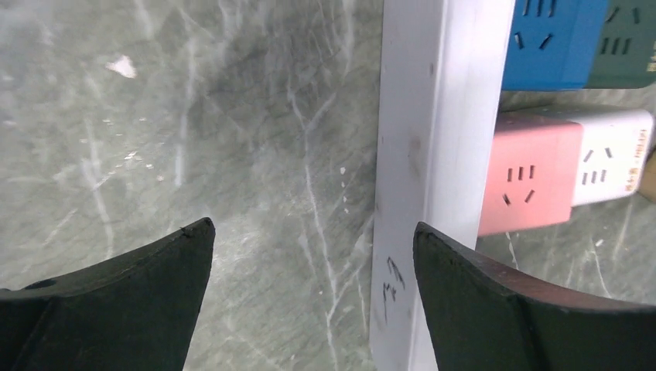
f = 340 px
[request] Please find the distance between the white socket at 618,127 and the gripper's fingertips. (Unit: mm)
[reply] 185
